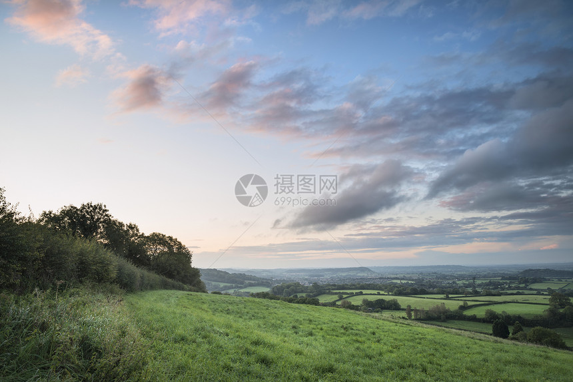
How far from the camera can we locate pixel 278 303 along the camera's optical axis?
2791 cm

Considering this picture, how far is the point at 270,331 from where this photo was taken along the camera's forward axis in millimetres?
13594

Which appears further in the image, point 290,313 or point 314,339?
point 290,313

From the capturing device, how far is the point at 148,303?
59.0ft

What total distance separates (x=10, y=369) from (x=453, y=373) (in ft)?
44.1

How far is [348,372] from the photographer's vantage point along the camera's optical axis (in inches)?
336

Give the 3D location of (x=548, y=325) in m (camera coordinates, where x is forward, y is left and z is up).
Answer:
(39.66, -41.88, -21.61)

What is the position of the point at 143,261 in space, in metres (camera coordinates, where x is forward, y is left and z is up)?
(55.94, 32.29, -16.03)

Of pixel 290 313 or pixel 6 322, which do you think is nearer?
pixel 6 322

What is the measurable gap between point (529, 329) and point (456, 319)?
9470mm

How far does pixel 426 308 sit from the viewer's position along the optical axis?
48.8m

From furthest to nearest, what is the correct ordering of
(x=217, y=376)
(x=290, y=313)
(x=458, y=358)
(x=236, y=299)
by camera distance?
(x=236, y=299) → (x=290, y=313) → (x=458, y=358) → (x=217, y=376)

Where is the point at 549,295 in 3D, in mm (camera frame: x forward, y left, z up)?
(59812, -63495, -25189)

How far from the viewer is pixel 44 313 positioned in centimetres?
615

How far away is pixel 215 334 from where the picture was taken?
406 inches

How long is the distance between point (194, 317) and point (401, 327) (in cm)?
1647

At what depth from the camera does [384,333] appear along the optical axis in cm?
1608

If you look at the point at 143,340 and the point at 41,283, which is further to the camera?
the point at 41,283

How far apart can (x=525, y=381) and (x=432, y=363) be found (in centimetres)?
310

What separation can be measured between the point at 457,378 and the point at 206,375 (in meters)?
9.25

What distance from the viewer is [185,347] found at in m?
8.27

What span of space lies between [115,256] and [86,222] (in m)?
26.9

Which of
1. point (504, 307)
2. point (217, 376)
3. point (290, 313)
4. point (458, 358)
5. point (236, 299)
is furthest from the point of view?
point (504, 307)
